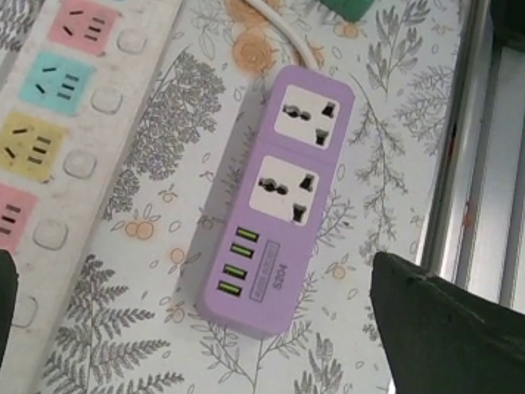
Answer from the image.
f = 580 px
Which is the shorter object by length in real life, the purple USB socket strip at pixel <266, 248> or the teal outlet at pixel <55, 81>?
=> the teal outlet
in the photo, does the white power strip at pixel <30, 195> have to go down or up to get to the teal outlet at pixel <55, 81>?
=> up
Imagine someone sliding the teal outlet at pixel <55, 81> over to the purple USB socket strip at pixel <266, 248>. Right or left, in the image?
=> right
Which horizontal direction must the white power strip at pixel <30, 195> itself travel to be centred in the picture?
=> right
